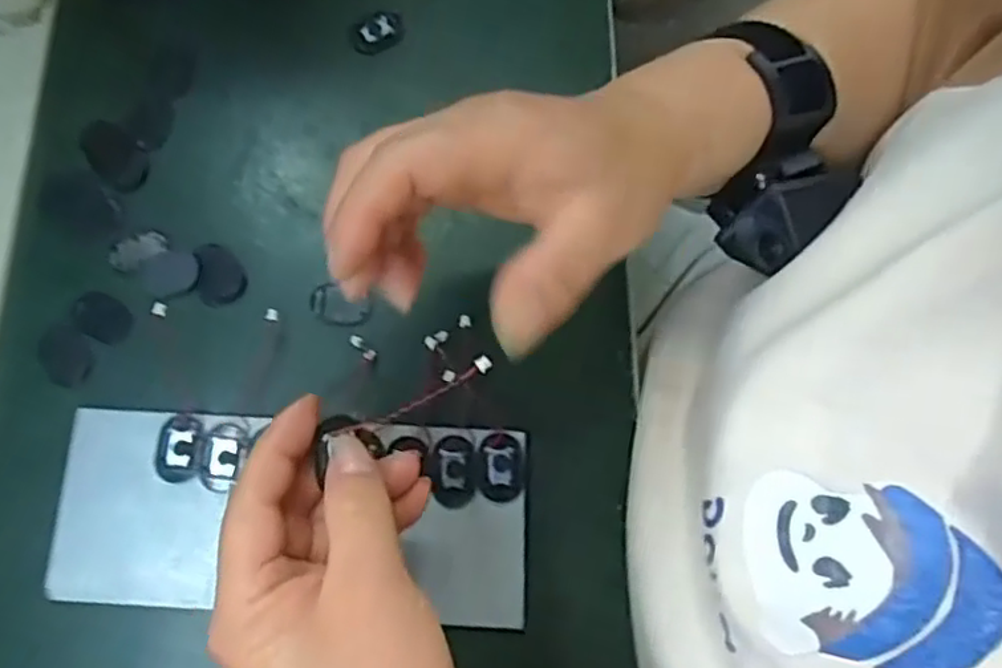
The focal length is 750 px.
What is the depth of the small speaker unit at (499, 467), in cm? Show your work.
Opposite edges: (501, 431), (502, 503)
True size ≈ 3.1 cm
Size in pixels = √((502 - 501)² + (503 - 431)²) = 72 px
Distance from the camera = focal length · true size / size in pixels = 750 · 3.1 / 72 = 32.3 cm
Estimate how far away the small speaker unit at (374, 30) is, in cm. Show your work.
Opposite edges: (351, 33), (403, 32)
True size ≈ 2.7 cm
Size in pixels = √((403 - 351)² + (33 - 32)²) = 52 px
Distance from the camera = focal length · true size / size in pixels = 750 · 2.7 / 52 = 38.9 cm
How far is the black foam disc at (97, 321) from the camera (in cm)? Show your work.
Opposite edges: (74, 302), (129, 333)
True size ≈ 3.0 cm
Size in pixels = √((129 - 74)² + (333 - 302)²) = 63 px
Distance from the camera = focal length · true size / size in pixels = 750 · 3.0 / 63 = 35.7 cm
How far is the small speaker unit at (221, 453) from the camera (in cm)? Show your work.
Opposite edges: (232, 422), (214, 492)
True size ≈ 3.1 cm
Size in pixels = √((232 - 214)² + (492 - 422)²) = 72 px
Distance from the camera = focal length · true size / size in pixels = 750 · 3.1 / 72 = 32.3 cm
